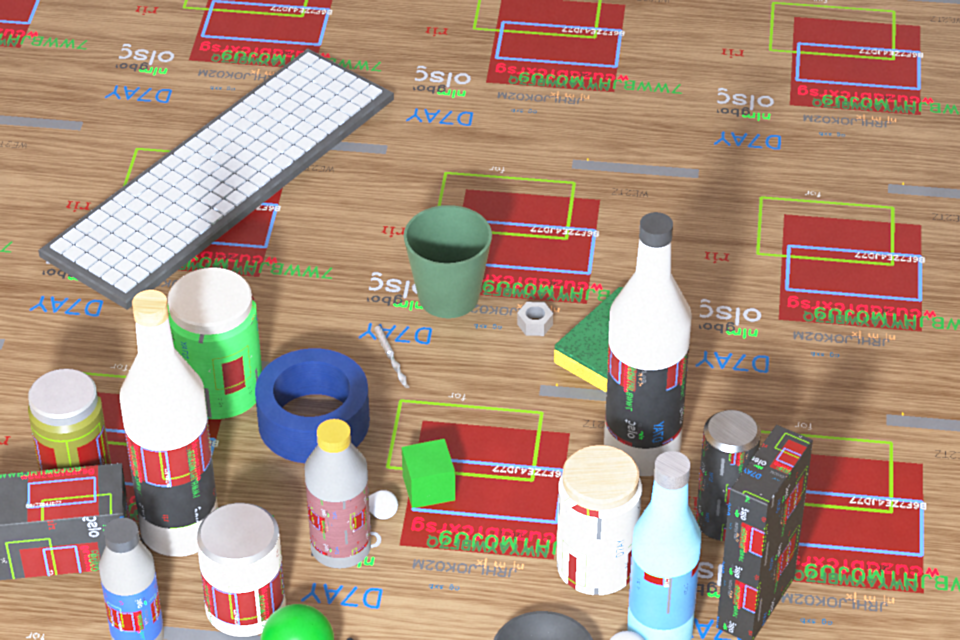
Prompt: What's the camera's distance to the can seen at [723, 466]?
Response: It's about 2.30m away.

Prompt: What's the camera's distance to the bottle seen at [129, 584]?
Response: It's about 2.21m away.

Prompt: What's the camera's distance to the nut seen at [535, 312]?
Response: It's about 2.59m away.

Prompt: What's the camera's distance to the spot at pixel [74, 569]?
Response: It's about 2.35m away.

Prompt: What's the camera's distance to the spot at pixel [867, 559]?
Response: It's about 2.36m away.

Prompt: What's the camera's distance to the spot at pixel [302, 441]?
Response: It's about 2.43m away.

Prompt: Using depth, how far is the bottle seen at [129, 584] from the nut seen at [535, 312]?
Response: Close to 0.58m.

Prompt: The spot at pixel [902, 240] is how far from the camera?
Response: It's roughly 2.67m from the lens.

